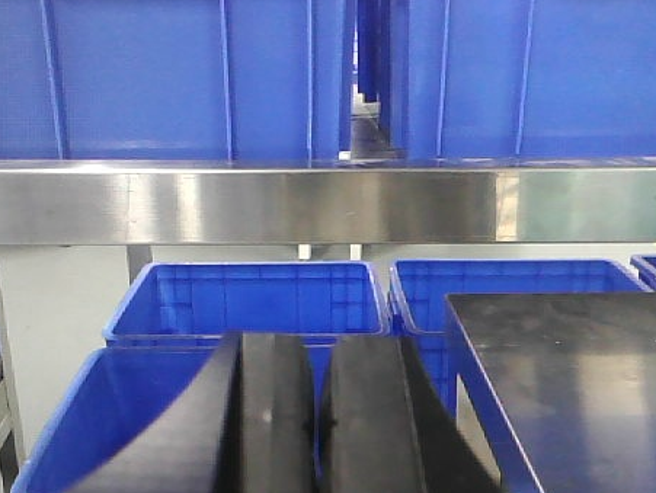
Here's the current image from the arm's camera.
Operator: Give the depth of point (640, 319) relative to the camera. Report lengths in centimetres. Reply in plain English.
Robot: The z-distance from the camera to point (640, 319) is 56.1 centimetres.
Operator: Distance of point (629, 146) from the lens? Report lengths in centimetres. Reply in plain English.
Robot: The camera is separated from point (629, 146) by 61.6 centimetres.
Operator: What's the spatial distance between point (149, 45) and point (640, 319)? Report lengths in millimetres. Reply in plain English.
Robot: Going straight from point (149, 45) to point (640, 319) covers 430 millimetres.
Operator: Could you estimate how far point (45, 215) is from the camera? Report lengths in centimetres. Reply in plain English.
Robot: The camera is separated from point (45, 215) by 52.7 centimetres.
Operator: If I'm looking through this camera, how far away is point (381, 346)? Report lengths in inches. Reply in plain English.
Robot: Seen from the camera, point (381, 346) lies at a depth of 4.4 inches.
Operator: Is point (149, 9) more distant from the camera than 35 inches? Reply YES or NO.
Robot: NO
